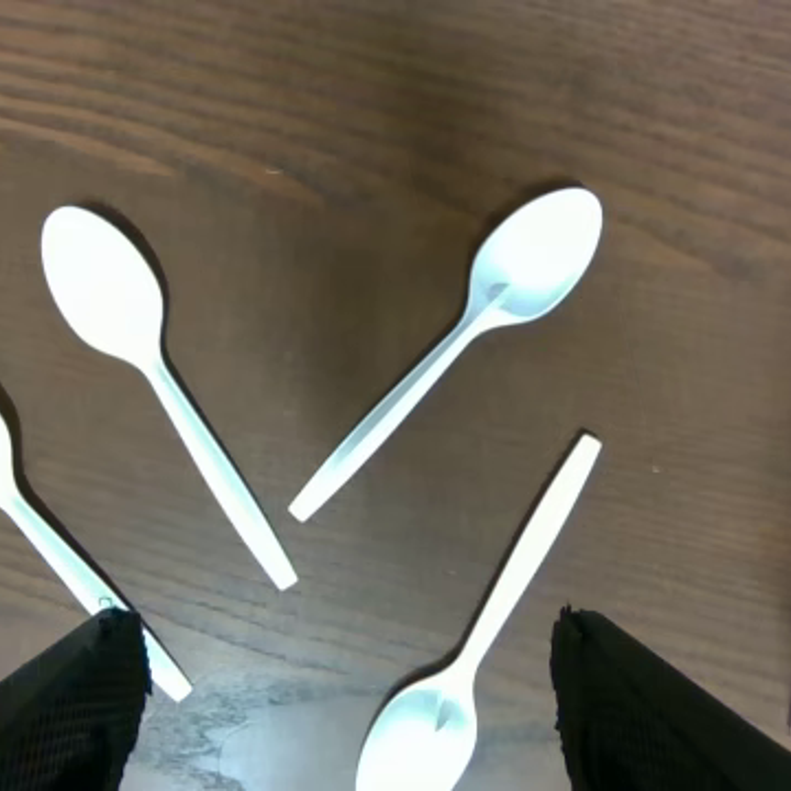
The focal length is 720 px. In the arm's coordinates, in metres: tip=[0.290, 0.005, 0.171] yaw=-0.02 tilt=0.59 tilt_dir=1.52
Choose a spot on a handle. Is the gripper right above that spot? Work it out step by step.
Handle: pixel (212, 460)
Spot straight below the gripper: (328, 546)
Offset right in the image ≈ -0.046 m
Offset up in the image ≈ 0.033 m
Image right, in the arm's axes = (cos(yaw), sin(yaw)) = (cos(-0.02), sin(-0.02)) = (1.000, -0.020)
Image up, in the arm's axes = (-sin(yaw), cos(yaw)) = (0.020, 1.000)
Move = offset right × image right + offset up × image up = -0.046 × (1.000, -0.020) + 0.033 × (0.020, 1.000) = (-0.045, 0.034) m
Target = tip + move = (0.290, 0.005) + (-0.045, 0.034) = (0.245, 0.039) m
Distance to move = √((-0.045)² + 0.034²) = 0.056 m
Lined up (within 0.02 m)? 0.056 ≥ 0.02, so no
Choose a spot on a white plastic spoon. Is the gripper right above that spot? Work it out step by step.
White plastic spoon: pixel (539, 249)
Spot straight below the gripper: (328, 546)
Offset right in the image ≈ 0.081 m
Offset up in the image ≈ 0.116 m
Image right, in the arm's axes = (cos(yaw), sin(yaw)) = (cos(-0.02), sin(-0.02)) = (1.000, -0.020)
Image up, in the arm's axes = (-sin(yaw), cos(yaw)) = (0.020, 1.000)
Move = offset right × image right + offset up × image up = 0.081 × (1.000, -0.020) + 0.116 × (0.020, 1.000) = (0.083, 0.114) m
Target = tip + move = (0.290, 0.005) + (0.083, 0.114) = (0.373, 0.119) m
Distance to move = √(0.083² + 0.114²) = 0.141 m
Lined up (within 0.02 m)? 0.141 ≥ 0.02, so no
